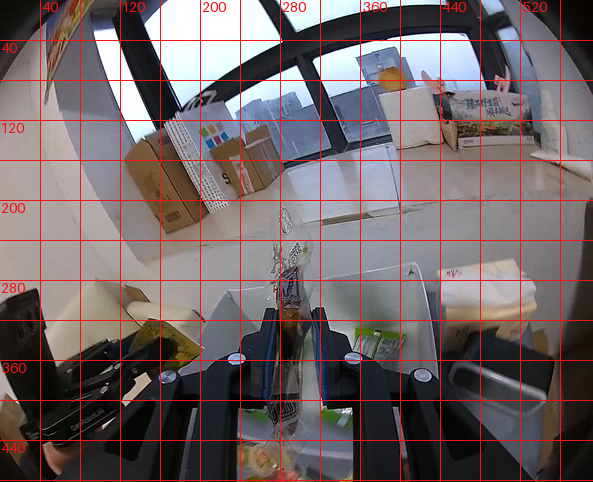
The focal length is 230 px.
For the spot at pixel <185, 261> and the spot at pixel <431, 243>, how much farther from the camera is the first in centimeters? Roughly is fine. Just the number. 28
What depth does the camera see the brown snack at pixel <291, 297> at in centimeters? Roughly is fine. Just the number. 12
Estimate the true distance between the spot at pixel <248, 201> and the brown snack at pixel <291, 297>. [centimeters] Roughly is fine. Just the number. 65
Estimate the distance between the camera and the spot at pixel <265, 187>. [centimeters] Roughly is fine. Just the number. 76
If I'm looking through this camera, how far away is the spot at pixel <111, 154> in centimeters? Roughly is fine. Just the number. 63
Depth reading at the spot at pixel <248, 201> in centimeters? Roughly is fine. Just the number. 71
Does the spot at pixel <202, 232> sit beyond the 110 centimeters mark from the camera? No.
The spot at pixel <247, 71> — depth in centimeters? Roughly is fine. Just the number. 68
